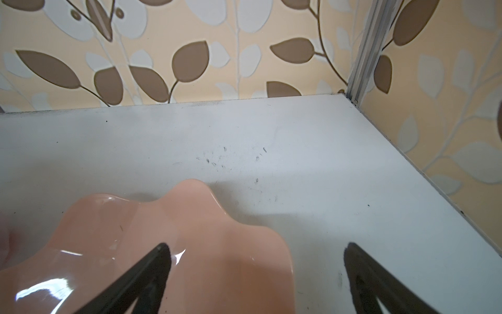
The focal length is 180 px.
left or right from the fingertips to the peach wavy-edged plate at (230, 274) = left
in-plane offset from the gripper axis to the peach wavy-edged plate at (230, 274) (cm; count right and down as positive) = [-2.3, 8.8]
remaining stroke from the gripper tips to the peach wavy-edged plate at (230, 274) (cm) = 4.3
